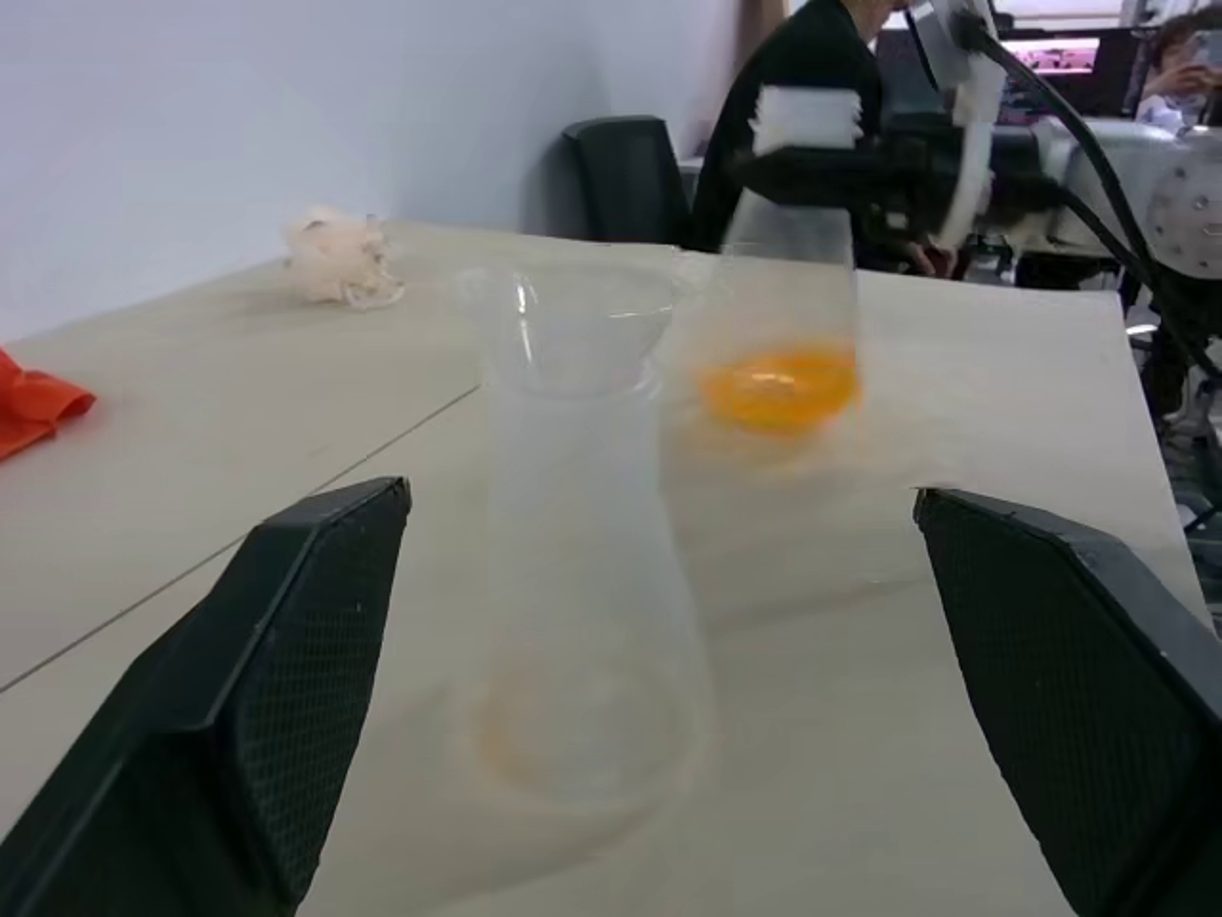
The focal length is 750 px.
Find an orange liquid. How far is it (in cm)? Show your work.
Location: (783, 392)
Edge pixels: (710, 408), (858, 377)
Size in pixels = sqrt((858 - 710)**2 + (408 - 377)**2) = 151 px
Actual size ~ 8.2 cm
Distance = focal length * actual size / size in pixels = 750 * 8.2 / 151 = 40.7 cm
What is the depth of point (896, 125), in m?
0.298
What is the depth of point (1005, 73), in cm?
28.9
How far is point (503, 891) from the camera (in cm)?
18.1
